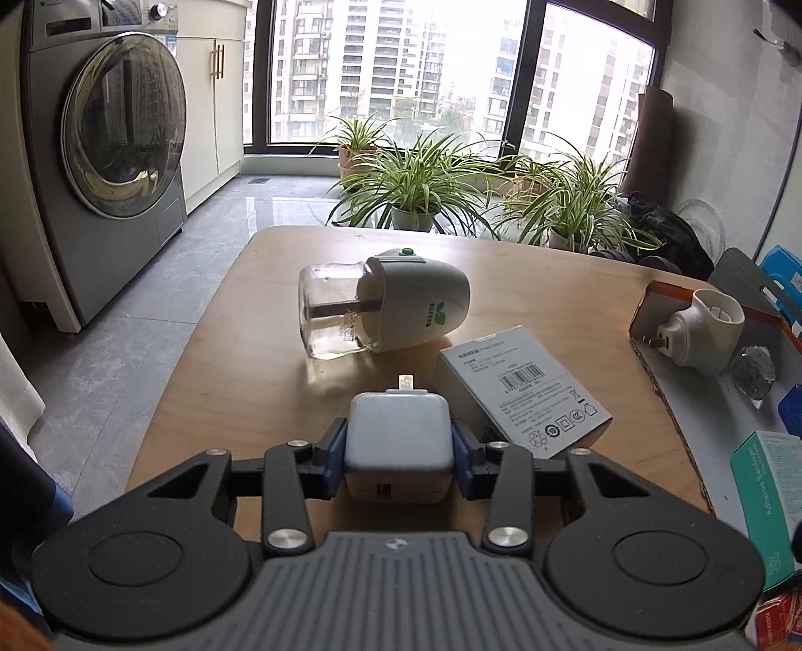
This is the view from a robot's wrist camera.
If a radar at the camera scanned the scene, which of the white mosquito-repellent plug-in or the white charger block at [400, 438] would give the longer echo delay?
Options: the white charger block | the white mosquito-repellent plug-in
the white mosquito-repellent plug-in
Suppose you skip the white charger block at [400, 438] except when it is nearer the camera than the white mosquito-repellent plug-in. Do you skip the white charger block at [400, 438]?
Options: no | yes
no
